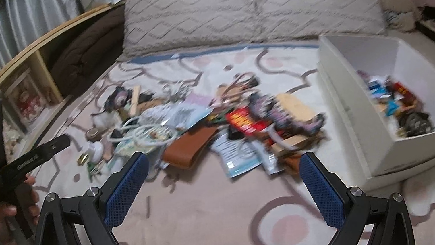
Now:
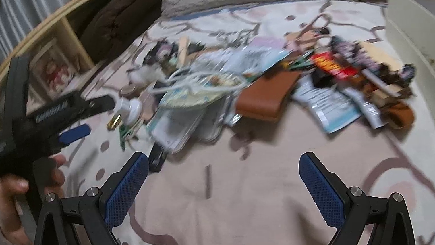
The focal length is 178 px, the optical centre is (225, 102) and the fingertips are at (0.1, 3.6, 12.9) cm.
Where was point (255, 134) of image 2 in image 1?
[180, 175]
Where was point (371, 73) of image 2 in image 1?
[273, 129]
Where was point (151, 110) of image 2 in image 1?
[110, 152]
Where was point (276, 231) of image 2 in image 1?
[190, 241]
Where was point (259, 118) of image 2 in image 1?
[178, 166]
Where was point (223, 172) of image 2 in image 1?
[158, 201]
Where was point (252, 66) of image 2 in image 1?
[183, 121]
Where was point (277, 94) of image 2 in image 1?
[194, 148]
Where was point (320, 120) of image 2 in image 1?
[227, 166]
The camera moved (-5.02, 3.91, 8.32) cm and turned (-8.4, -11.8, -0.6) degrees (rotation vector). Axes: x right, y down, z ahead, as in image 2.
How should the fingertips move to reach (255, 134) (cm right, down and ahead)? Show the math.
In image 1: (180, 175)
Lens distortion: too large to triangulate
Depth ≈ 19.5 cm
Right of the camera = (x - centre x) · depth / focal length = (255 - 225) · 19.5 / 178 = 3.3 cm
Down from the camera = (y - centre y) · depth / focal length = (134 - 102) · 19.5 / 178 = 3.5 cm
Offset = (right, down, depth) - fingertips = (3.3, 3.5, 19.5) - (0.1, 3.6, 12.9) = (3.2, -0.1, 6.6) cm
Between the fingers? no
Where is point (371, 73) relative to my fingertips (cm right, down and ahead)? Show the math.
In image 1: (273, 129)
Lens distortion: too large to triangulate
Depth ≈ 16.7 cm
Right of the camera ≈ 18.8 cm
Down from the camera ≈ -3.7 cm
Offset = (right, down, depth) - fingertips = (18.8, -3.7, 16.7) - (0.1, 3.6, 12.9) = (18.7, -7.3, 3.8) cm
Between the fingers? no
